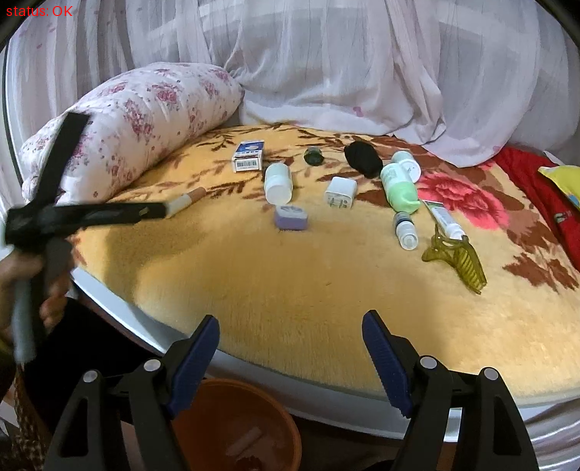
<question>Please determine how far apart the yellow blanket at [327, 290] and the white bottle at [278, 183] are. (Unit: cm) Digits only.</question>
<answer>18.6</answer>
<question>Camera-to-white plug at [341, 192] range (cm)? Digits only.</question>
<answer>31.7</answer>
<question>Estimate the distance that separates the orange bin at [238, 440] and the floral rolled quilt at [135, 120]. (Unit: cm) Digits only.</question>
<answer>73.6</answer>
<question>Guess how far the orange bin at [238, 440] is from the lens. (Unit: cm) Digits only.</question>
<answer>38.2</answer>
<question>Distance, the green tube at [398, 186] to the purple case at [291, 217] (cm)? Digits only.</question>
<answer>17.2</answer>
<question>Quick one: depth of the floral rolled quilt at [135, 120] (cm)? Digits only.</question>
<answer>36.9</answer>
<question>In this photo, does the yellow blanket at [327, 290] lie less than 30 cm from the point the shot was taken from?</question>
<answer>Yes.</answer>
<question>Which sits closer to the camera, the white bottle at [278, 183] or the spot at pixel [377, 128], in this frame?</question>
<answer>white bottle at [278, 183]</answer>
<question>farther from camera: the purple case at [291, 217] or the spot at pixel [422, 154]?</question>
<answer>spot at pixel [422, 154]</answer>
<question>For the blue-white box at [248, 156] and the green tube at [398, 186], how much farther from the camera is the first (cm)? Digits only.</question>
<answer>8.8</answer>
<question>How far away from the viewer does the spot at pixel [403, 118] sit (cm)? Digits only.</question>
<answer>53.2</answer>
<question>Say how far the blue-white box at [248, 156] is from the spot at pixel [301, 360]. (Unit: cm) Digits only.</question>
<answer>33.6</answer>
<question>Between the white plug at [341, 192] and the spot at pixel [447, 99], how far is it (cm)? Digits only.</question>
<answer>49.8</answer>
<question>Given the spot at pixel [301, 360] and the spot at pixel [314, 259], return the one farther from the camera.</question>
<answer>spot at pixel [314, 259]</answer>
